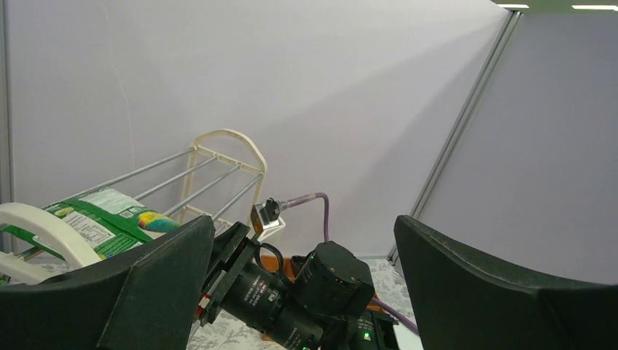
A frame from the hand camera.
Input: Range to the spot at (504, 129), in inches? Round it. Format: JSON
Output: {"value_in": 37}
Input: Range to the spot at (145, 323), in inches? Round it. Format: JSON
Output: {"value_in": 3}
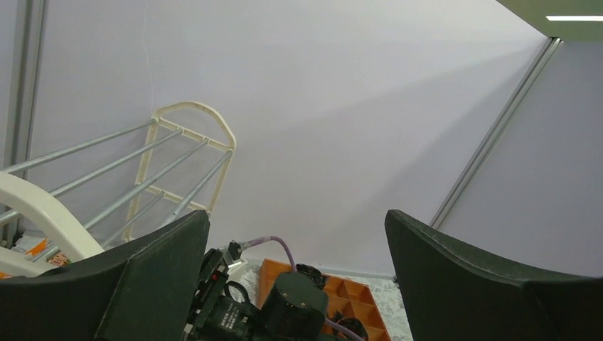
Input: Range to the spot at (358, 139), in inches? Round it. Format: JSON
Output: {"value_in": 34}
Input: Range to the spot at (540, 321), in inches? Round it. Format: JSON
Output: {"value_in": 2}
